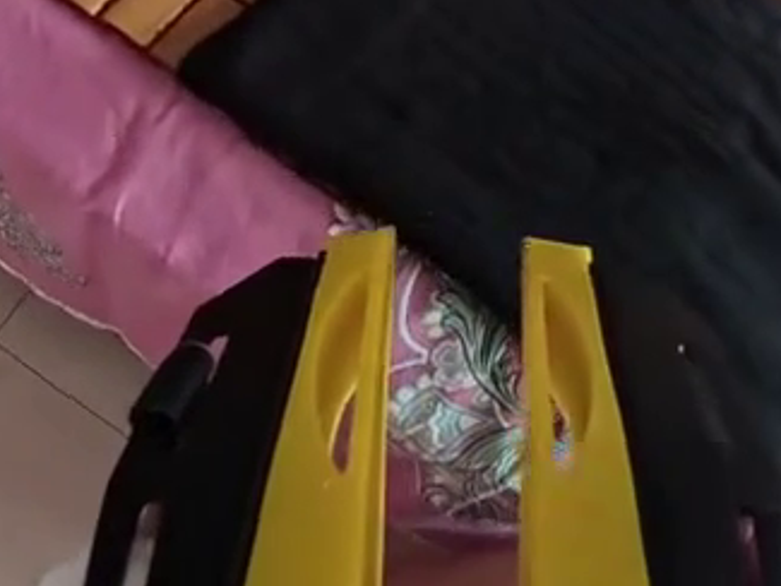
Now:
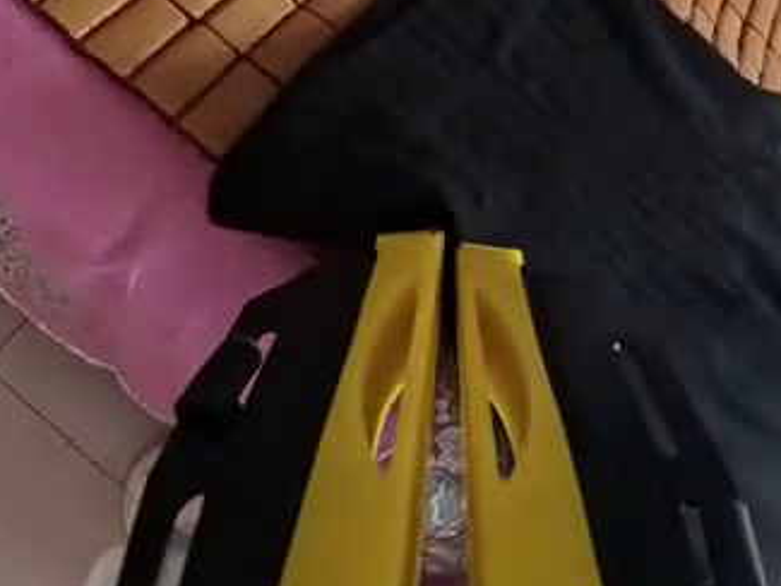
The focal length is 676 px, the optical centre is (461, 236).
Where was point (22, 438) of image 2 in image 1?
[36, 408]
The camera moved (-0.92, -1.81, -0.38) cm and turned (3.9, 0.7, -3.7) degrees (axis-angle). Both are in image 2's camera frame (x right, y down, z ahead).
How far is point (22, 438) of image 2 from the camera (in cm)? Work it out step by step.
In image 1: (36, 408)
Lens distortion: too large to triangulate
Depth ≈ 61.9 cm
